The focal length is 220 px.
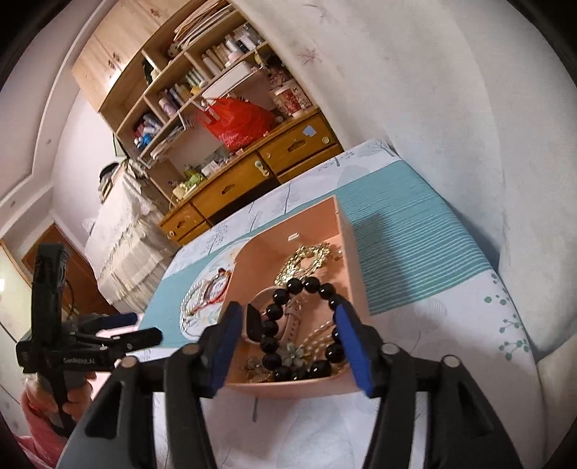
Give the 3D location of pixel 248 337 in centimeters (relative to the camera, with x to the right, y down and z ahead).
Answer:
(-3.6, 7.8, 18.0)

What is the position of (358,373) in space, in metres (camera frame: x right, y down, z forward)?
(0.026, 0.048, 0.072)

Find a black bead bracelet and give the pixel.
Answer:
(307, 285)

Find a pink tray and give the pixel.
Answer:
[352,249]

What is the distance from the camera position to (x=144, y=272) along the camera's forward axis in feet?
4.548

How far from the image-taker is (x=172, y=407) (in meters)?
0.046

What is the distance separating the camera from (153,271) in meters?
1.375

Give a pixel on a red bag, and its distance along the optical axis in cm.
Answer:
(238, 123), 97.0 cm

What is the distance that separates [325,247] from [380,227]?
2.48 inches

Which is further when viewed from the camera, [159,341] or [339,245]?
[339,245]

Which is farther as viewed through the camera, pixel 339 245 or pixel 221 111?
pixel 221 111

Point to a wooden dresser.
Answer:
(252, 173)

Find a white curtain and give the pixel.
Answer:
(433, 90)

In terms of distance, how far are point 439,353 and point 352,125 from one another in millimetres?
615

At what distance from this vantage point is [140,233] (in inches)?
49.38

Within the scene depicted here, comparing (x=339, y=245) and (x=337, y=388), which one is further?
(x=339, y=245)

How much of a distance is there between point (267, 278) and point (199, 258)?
0.294 meters

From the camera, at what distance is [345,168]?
372mm

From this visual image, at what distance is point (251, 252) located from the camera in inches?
10.30

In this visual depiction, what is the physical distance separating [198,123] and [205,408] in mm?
1522

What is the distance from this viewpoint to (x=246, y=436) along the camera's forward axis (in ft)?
0.433

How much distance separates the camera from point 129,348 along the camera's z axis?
14.0 centimetres

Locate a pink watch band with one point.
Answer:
(292, 318)
